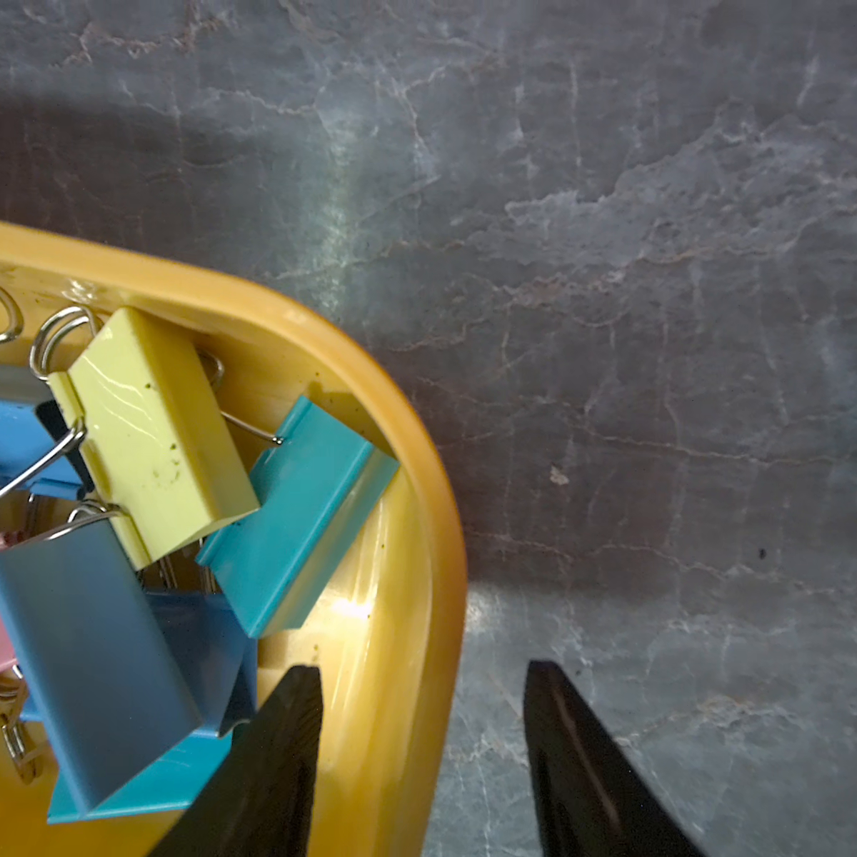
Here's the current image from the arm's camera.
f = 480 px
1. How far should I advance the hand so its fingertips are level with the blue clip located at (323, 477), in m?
The blue clip located at (323, 477): 0.039 metres.
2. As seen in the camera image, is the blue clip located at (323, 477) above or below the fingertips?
The blue clip located at (323, 477) appears above the fingertips in the camera image.
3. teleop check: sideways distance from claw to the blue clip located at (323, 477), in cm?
Roughly 2.4 centimetres left for the blue clip located at (323, 477).
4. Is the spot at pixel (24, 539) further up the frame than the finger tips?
Yes.
